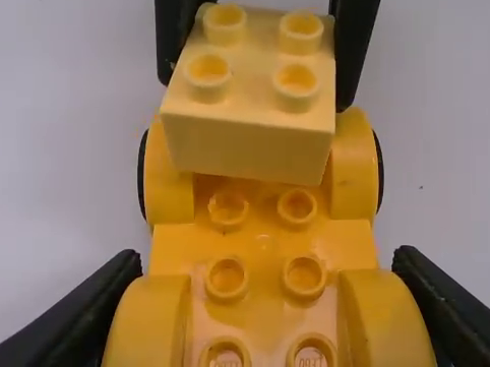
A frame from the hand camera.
the pale yellow two-by-two block at pixel (249, 89) breadth: 3.3 centimeters
the pale yellow two-by-two block at pixel (249, 89) camera depth: 7.8 centimeters
